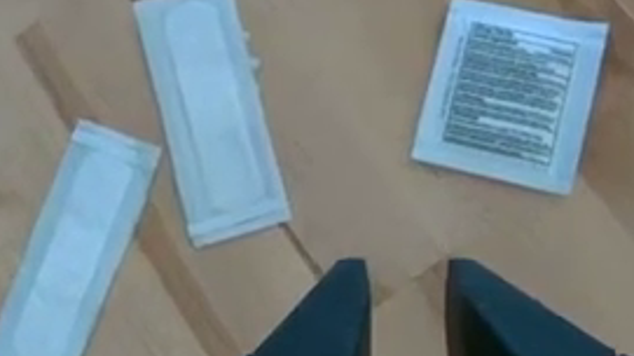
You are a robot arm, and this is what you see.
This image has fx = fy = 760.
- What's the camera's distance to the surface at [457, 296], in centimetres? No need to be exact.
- 10 cm
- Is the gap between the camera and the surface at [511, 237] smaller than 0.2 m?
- no
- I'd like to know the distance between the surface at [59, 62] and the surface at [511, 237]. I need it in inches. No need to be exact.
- 7 in
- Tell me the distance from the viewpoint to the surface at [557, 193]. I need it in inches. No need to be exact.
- 9 in
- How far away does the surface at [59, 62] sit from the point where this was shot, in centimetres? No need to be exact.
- 28 cm
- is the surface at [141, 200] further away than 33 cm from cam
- no
